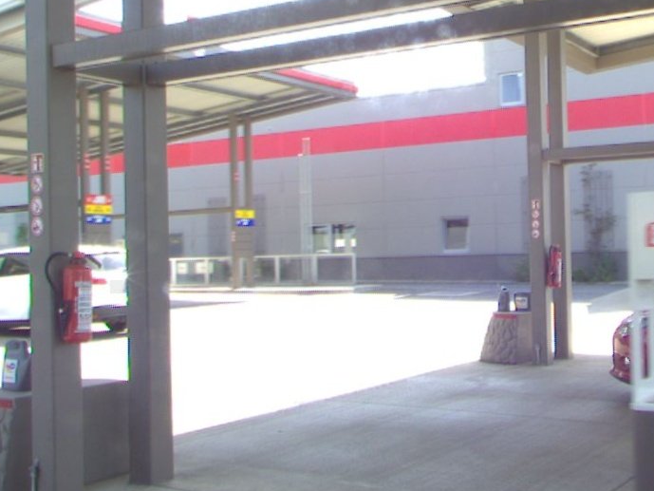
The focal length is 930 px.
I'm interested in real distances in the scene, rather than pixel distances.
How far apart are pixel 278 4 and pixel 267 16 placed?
0.08 meters

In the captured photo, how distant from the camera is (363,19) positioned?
437cm

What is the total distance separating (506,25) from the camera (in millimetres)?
4574

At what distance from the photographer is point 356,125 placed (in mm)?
37067

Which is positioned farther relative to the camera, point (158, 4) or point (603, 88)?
point (603, 88)

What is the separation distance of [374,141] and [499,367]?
25.9 meters

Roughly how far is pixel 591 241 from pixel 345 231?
1363cm

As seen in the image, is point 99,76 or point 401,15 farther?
point 99,76

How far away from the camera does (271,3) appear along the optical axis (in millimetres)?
4516

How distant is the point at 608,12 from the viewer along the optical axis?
4283mm

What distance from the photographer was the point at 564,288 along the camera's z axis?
11.7 meters

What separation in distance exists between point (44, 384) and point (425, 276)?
98.5 feet

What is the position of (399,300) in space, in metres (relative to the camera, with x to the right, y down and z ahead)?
(1.97, 1.41, 24.68)

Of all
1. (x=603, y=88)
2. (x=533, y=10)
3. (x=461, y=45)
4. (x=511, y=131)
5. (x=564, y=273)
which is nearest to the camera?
(x=533, y=10)

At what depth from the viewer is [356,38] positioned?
16.9 ft

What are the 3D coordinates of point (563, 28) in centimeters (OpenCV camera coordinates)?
(118, -103, 449)

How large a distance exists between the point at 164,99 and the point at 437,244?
2916cm

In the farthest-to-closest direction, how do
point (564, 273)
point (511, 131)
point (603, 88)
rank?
point (511, 131) > point (603, 88) > point (564, 273)

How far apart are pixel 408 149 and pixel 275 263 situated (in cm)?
771

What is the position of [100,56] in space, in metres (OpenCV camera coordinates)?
(-1.22, -1.00, 5.31)

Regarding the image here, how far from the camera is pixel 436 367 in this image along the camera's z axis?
37.3 feet

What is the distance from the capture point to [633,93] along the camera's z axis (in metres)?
30.3

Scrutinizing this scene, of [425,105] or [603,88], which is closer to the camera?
[603,88]
